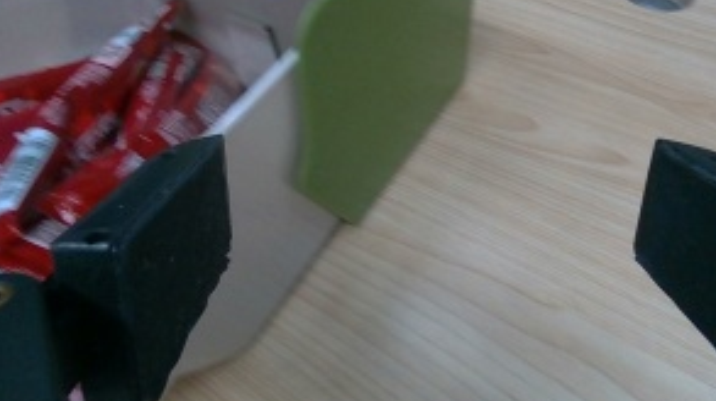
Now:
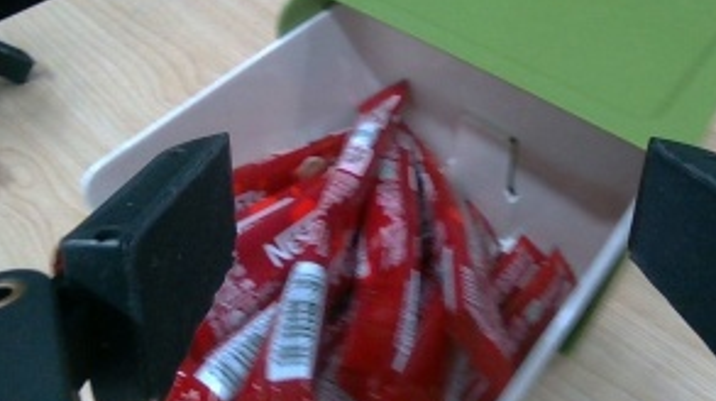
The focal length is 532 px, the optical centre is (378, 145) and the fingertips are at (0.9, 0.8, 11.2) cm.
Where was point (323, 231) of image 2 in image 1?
[59, 107]
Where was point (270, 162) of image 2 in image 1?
[39, 74]
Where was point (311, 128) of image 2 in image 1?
[90, 47]
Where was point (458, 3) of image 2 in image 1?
out of view
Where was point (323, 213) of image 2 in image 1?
[63, 94]
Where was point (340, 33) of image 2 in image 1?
out of view
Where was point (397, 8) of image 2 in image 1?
out of view
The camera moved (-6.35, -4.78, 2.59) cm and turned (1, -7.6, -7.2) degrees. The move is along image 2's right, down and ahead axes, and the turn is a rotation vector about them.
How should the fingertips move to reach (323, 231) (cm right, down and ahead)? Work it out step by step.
Same point in image 1: (59, 107)
Lens distortion: small
Without the rotation = (59, 107) rotated by (-1, 7.6, 7.2) degrees = (155, 86)
Shift in x = 155 - 323 = -168 px
Pixels from centre = 155 - 378 = -223 px
Depth = (focal length · move right - pixels from centre · move ahead) / shift = (532 · (-6.35) - (-223) · 2.59) / (-168) = (-3378.2 - (-577.57)) / (-168) = -2800.63 / (-168) = 16.7 cm
Right of the camera = (x - centre x) · depth / focal length = (323 - 378) · 16.7 / 532 = -1.7 cm
Down from the camera = (y - centre y) · depth / focal length = (231 - 145) · 16.7 / 532 = 2.7 cm
Offset = (right, down, depth) - fingertips = (-1.7, 2.7, 16.7) - (0.9, 0.8, 11.2) = (-2.6, 1.9, 5.5) cm
Would the fingertips close on that exact spot? no
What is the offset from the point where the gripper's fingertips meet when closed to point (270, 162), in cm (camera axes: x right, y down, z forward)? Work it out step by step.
Same point in image 1: (39, 74)
Lens distortion: small
Without the rotation = (39, 74) rotated by (-1, 7.6, 7.2) degrees = (141, 53)
Shift in x = 141 - 270 = -129 px
Pixels from centre = 141 - 378 = -237 px
Depth = (focal length · move right - pixels from centre · move ahead) / shift = (532 · (-6.35) - (-237) · 2.59) / (-129) = (-3378.2 - (-613.83)) / (-129) = -2764.37 / (-129) = 21.4 cm
Right of the camera = (x - centre x) · depth / focal length = (270 - 378) · 21.4 / 532 = -4.3 cm
Down from the camera = (y - centre y) · depth / focal length = (162 - 145) · 21.4 / 532 = 0.7 cm
Offset = (right, down, depth) - fingertips = (-4.3, 0.7, 21.4) - (0.9, 0.8, 11.2) = (-5.2, -0.1, 10.2) cm
Would the fingertips close on that exact spot? no
